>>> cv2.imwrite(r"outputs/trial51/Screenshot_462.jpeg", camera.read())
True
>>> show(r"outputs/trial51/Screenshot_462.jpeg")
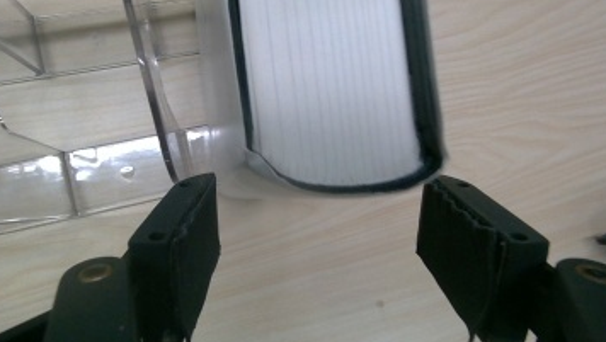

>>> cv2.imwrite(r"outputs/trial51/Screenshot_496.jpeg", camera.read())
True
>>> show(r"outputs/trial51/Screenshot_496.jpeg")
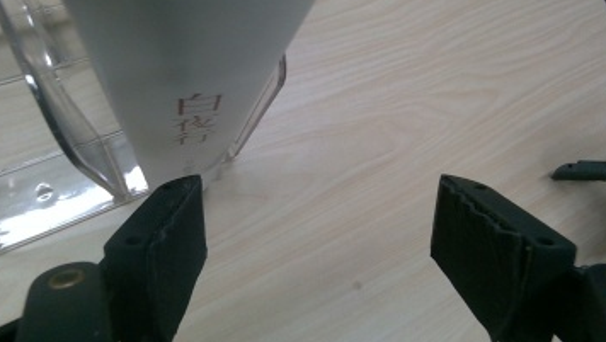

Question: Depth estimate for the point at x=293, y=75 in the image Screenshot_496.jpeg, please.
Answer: The camera is 0.288 m from the point at x=293, y=75 in the image Screenshot_496.jpeg.

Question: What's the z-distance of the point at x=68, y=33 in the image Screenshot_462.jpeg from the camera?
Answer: Its depth is about 0.250 m.

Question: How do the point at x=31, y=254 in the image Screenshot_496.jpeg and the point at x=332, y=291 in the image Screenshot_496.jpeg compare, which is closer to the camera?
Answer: Should be the point at x=31, y=254 in the image Screenshot_496.jpeg.

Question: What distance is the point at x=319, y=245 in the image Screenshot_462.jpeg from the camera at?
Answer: Roughly 0.289 m.

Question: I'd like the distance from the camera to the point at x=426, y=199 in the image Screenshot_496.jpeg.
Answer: That's 0.306 m.

